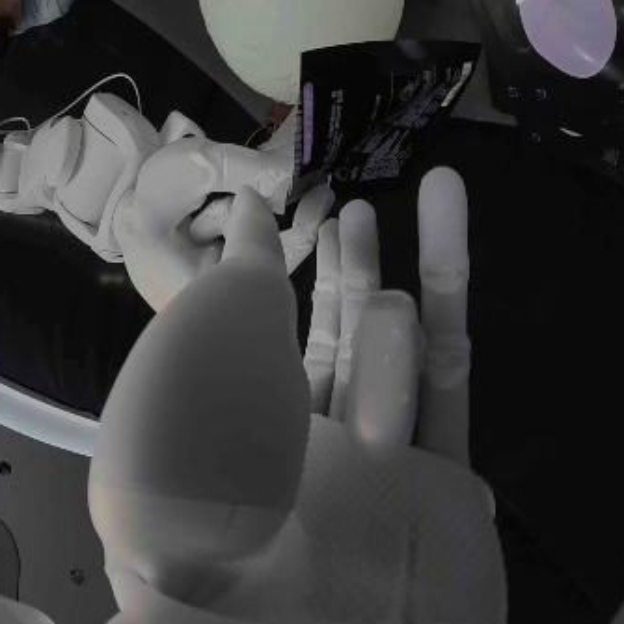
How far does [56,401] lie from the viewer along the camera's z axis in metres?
0.969

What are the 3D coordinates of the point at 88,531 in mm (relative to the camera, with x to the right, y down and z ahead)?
(-1026, 890, 721)

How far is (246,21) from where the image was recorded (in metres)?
0.111

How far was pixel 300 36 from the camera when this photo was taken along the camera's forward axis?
116 mm

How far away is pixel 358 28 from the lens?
0.377 ft

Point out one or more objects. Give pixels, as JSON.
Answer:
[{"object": "small black packet", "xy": [384, 108]}]

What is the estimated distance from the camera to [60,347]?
35.48 inches

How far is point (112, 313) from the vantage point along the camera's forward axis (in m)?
1.035

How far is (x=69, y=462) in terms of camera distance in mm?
858

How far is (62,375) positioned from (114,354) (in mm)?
362

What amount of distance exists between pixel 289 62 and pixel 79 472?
166.1 cm

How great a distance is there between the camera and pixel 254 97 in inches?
19.43

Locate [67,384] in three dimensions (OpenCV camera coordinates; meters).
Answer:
(-1.392, 0.370, 0.992)
